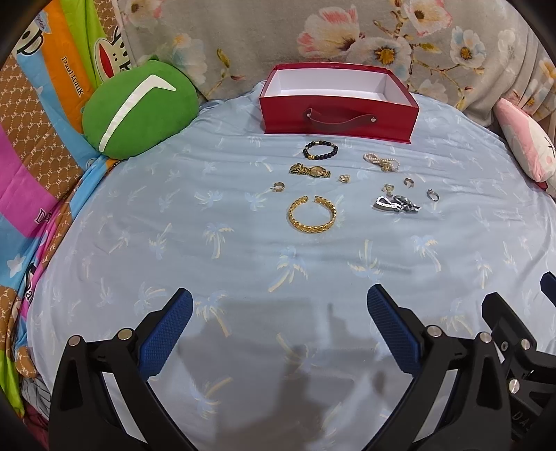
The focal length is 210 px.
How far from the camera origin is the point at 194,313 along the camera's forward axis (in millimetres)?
200

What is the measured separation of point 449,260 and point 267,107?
0.409 meters

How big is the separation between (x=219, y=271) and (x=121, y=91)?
57.5 cm

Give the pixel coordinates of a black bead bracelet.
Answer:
(320, 151)

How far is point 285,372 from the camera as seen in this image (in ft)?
0.517

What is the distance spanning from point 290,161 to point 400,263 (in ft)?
0.788

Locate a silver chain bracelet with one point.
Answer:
[396,204]

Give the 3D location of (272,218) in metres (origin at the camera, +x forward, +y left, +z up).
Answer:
(0.276, 0.008, 0.009)

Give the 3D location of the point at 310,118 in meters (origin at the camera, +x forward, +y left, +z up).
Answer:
(0.361, -0.061, 0.200)

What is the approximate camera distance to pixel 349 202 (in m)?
0.281

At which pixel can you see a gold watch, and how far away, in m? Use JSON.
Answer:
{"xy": [310, 171], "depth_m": 0.327}

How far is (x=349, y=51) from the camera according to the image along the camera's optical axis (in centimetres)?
43.9

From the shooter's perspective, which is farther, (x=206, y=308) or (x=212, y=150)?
(x=212, y=150)

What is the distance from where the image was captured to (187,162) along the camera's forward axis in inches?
15.56

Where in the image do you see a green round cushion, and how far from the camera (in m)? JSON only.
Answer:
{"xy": [139, 109], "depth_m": 0.422}

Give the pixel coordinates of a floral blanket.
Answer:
[348, 38]

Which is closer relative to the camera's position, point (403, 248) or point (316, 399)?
point (316, 399)

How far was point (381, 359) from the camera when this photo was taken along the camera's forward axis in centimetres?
15.1

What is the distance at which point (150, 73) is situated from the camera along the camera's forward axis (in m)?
0.424

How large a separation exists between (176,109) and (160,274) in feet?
1.615

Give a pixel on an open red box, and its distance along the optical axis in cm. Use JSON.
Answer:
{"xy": [339, 120], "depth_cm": 38.0}

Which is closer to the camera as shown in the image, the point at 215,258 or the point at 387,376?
the point at 387,376

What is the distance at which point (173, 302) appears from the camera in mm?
91
